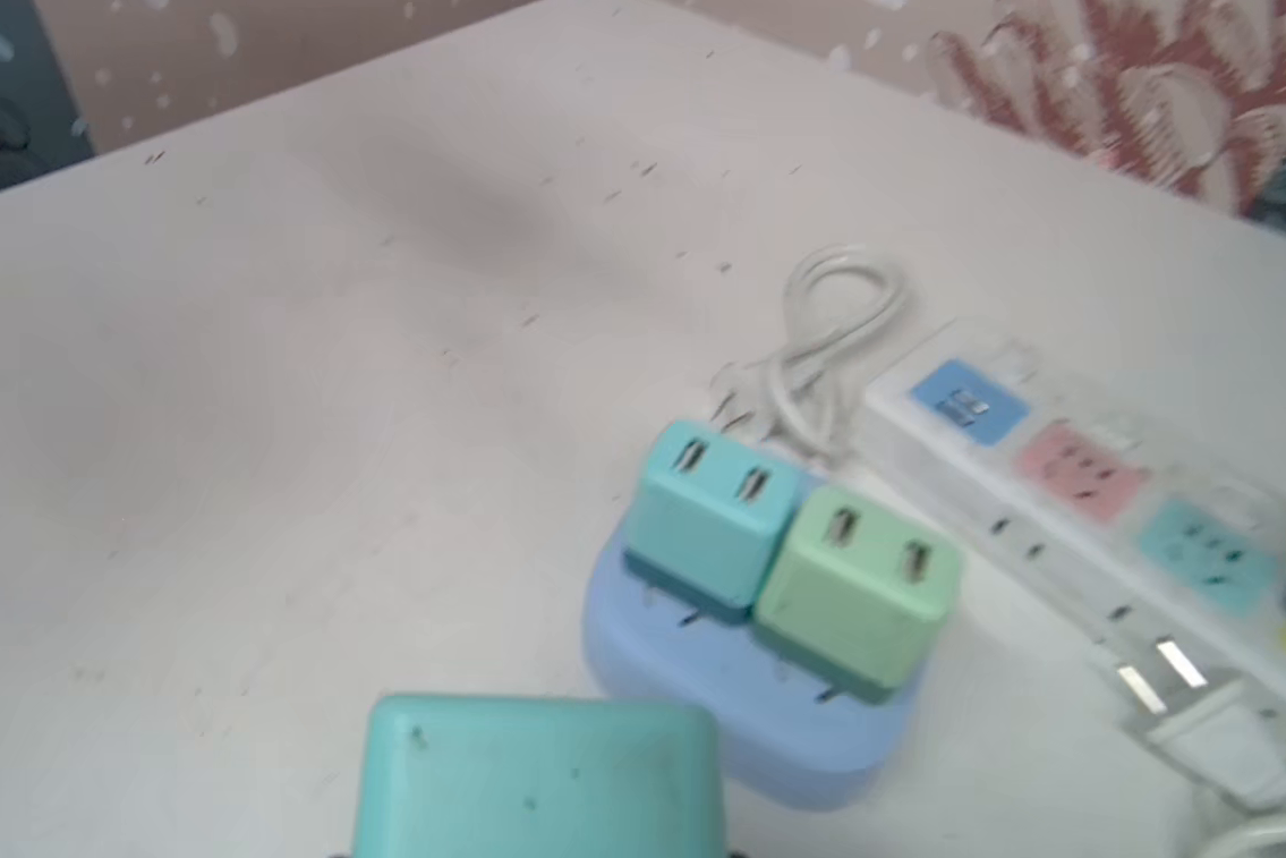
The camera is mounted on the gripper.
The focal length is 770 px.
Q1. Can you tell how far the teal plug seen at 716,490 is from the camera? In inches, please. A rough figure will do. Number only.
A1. 8

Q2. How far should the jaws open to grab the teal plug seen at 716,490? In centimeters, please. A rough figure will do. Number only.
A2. 4

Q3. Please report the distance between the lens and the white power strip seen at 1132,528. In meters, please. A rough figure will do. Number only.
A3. 0.26

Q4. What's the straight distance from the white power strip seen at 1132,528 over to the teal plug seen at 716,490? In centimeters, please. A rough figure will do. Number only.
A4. 17

